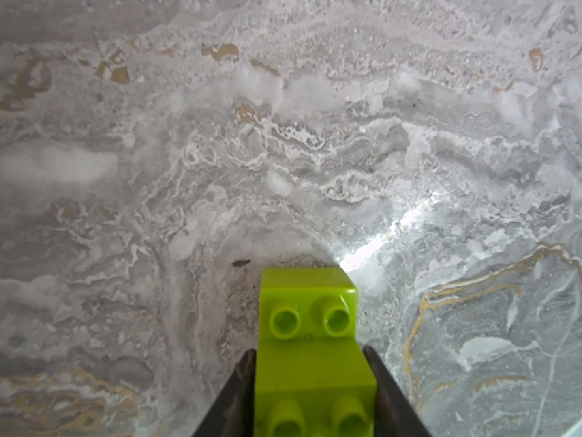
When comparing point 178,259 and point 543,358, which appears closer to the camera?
point 178,259

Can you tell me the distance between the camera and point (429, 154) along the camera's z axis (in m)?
0.11

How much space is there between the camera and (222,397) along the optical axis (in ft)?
0.25

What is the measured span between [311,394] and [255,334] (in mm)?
44

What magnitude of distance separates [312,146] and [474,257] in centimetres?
8.5

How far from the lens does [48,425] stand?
0.11 meters

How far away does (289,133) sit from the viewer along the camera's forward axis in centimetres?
9.9

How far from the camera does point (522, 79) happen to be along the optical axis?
10.6cm

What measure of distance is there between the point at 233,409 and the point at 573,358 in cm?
17.0

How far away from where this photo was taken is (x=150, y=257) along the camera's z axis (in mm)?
101

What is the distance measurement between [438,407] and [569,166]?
120 mm

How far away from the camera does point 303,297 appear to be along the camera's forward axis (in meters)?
0.09

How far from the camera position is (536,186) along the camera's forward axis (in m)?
0.11

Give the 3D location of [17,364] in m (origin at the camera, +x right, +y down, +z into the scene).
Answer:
(-0.092, 0.046, 0.102)

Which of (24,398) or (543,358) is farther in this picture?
(543,358)

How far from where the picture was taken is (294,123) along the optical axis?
9.9 centimetres

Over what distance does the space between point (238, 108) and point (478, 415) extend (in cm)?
16.8

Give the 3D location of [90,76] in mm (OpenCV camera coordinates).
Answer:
(-64, -43, 90)

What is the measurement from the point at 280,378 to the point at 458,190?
9.6 centimetres

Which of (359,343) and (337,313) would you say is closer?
(337,313)

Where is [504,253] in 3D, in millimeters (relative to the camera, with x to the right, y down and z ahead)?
(97, 15, 117)
